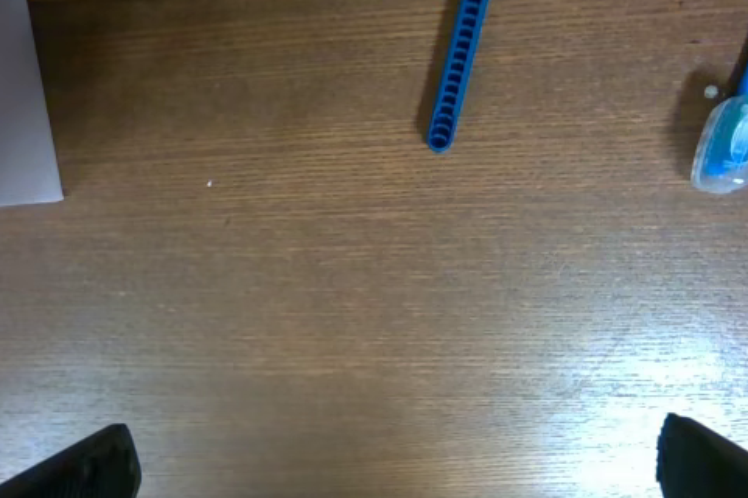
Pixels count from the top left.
Based on this wrist cam shot, is the blue comb located at (x=456, y=67) left of where the TCP is now? (yes/no)
No
Along the gripper's forward direction, how far do the fingertips have left to the blue comb located at (x=456, y=67)?
Around 16 centimetres
In the picture from the camera on the wrist, what's the up/down difference between the blue comb located at (x=456, y=67) and the gripper's direction line?
Up: 6 centimetres
